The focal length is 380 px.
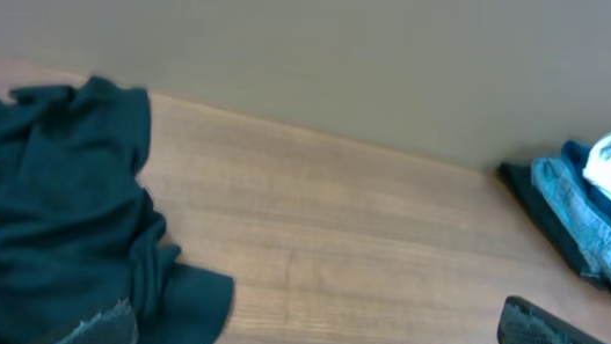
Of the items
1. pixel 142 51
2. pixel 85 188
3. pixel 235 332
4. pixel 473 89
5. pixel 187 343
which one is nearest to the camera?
pixel 187 343

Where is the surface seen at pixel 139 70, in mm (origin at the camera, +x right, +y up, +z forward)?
(-248, 153, 576)

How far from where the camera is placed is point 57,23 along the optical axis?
1.745ft

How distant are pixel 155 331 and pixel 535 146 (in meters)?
0.695

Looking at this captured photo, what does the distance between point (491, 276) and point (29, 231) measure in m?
0.498

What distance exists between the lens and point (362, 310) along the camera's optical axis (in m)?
0.380

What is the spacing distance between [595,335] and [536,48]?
415 mm

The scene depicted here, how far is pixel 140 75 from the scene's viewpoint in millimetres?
582

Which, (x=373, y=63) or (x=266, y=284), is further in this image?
(x=373, y=63)

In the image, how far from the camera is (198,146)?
1.706 feet

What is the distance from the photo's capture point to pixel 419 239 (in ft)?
1.638

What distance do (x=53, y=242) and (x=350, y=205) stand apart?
13.35 inches

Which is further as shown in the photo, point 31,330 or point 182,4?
point 182,4

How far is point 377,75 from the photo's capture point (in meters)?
0.592

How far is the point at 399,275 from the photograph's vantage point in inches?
17.13

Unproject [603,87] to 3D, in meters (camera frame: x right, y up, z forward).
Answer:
(0.502, 0.143, 0.611)

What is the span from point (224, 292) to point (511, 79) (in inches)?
21.65

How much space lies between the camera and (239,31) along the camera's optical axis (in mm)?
544

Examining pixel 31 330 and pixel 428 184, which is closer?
pixel 31 330

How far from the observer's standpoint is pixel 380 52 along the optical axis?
22.34 inches

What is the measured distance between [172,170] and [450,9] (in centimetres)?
44.0

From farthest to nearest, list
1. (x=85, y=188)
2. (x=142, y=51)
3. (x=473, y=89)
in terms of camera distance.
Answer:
(x=473, y=89) > (x=142, y=51) > (x=85, y=188)

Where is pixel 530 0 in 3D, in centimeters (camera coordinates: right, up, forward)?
(32.0, 24.4, 52.4)
